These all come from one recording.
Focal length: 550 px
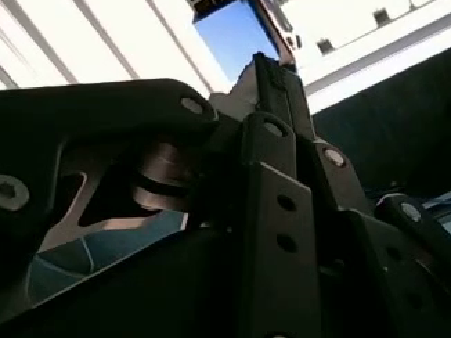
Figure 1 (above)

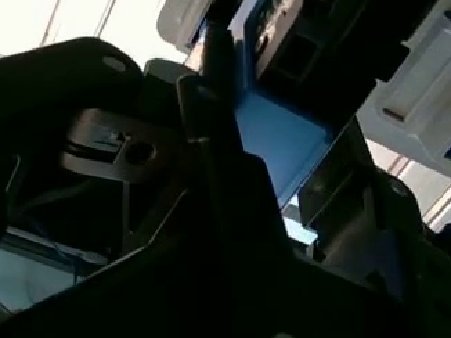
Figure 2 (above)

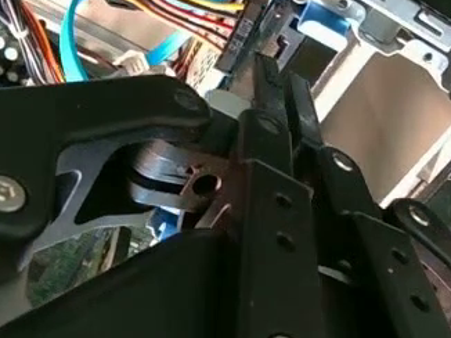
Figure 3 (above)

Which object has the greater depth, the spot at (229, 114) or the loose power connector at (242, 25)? the loose power connector at (242, 25)
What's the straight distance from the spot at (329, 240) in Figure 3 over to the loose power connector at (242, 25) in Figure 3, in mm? 73 mm
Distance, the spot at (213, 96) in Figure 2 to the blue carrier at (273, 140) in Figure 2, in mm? 17 mm
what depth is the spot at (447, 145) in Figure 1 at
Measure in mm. 1334 mm
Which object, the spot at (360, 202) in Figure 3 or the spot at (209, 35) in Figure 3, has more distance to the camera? the spot at (209, 35) in Figure 3
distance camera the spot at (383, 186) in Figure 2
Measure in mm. 116 mm
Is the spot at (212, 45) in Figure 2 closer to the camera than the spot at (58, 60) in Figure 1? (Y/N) Y
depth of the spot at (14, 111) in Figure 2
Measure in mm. 85 mm
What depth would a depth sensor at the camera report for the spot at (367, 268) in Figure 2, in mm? 101 mm
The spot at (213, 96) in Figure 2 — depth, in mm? 110 mm
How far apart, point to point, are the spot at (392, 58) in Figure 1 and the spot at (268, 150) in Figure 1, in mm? 276 mm
